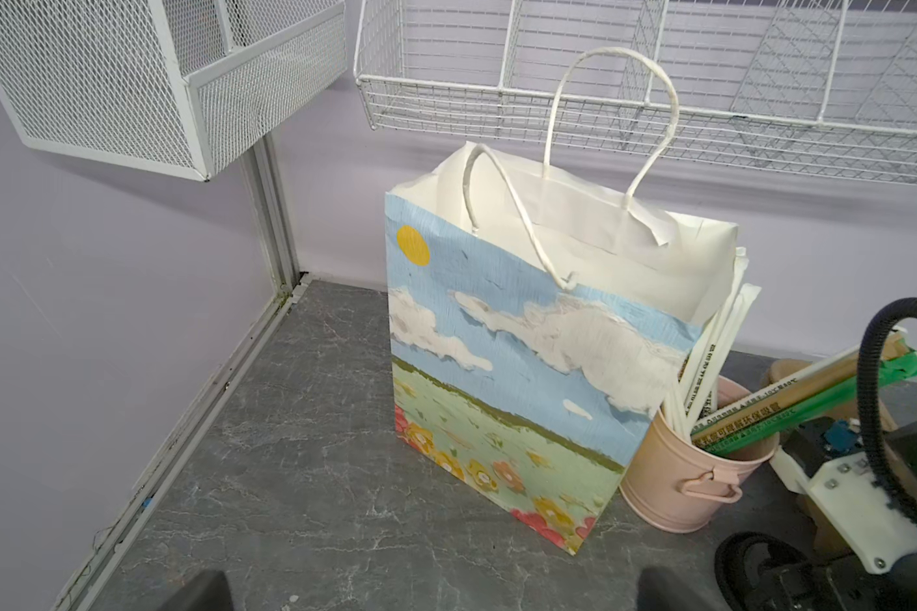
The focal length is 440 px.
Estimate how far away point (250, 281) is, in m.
0.64
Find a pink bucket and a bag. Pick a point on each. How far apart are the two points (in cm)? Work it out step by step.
Pink bucket: pixel (679, 482), depth: about 37.9 cm
Bag: pixel (557, 290), depth: about 24.6 cm
Difference in the image plane: about 20.0 cm
Depth difference = 37.9 - 24.6 = 13.3 cm
Straight-line distance = sqrt(difference in the image plane^2 + depth difference^2) = sqrt(20.0^2 + 13.3^2) = 24.0 cm
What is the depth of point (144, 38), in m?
0.24
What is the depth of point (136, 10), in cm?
23.3
